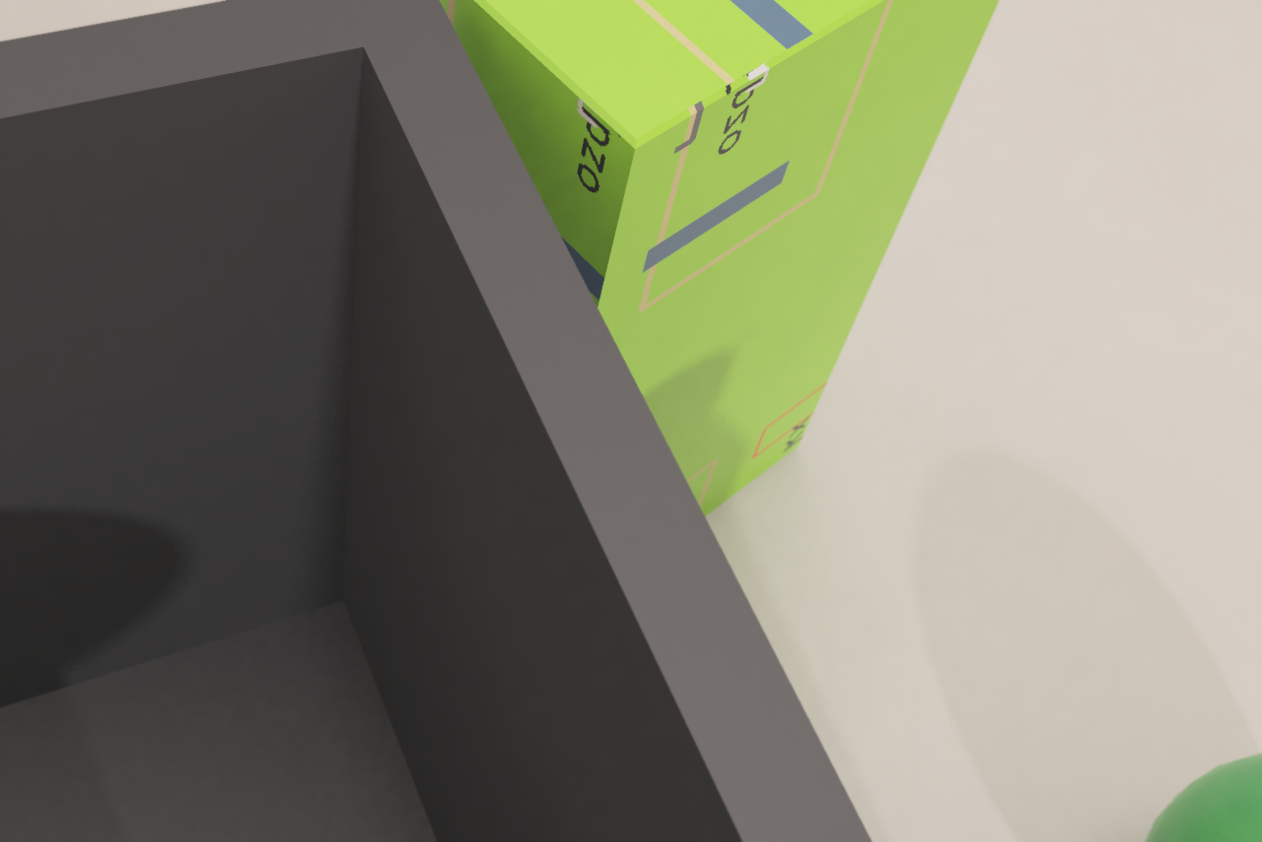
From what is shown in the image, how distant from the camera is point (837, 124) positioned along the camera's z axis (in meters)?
0.28

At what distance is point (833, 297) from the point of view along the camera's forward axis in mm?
348

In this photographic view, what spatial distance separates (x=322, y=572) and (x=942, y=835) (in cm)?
14.4

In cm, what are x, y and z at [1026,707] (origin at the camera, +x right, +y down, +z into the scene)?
(9.0, 6.5, 38.6)

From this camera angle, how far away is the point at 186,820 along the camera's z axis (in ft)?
1.11

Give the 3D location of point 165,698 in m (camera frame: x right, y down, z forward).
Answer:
(-0.097, 0.058, 0.352)

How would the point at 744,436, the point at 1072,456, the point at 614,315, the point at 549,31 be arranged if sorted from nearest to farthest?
the point at 549,31, the point at 614,315, the point at 744,436, the point at 1072,456

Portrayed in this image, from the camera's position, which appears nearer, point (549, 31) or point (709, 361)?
point (549, 31)

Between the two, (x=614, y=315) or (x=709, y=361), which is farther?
(x=709, y=361)

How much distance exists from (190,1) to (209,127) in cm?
25.0

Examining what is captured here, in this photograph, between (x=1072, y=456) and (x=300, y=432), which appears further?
(x=1072, y=456)

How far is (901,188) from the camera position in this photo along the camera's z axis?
0.33 m

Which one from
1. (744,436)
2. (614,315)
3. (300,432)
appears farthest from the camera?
(744,436)

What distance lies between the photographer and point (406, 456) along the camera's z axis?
27.6 centimetres

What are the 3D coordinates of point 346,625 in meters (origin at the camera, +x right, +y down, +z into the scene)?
(-0.062, 0.044, 0.367)

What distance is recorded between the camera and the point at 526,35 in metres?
0.24

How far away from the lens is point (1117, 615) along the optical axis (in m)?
0.40

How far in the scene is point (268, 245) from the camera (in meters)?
0.26

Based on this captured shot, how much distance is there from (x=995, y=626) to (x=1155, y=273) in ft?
0.41

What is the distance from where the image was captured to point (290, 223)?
10.12 inches

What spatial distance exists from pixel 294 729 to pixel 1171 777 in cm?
19.4

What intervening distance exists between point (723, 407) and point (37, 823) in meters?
0.16

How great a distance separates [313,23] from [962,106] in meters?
0.29
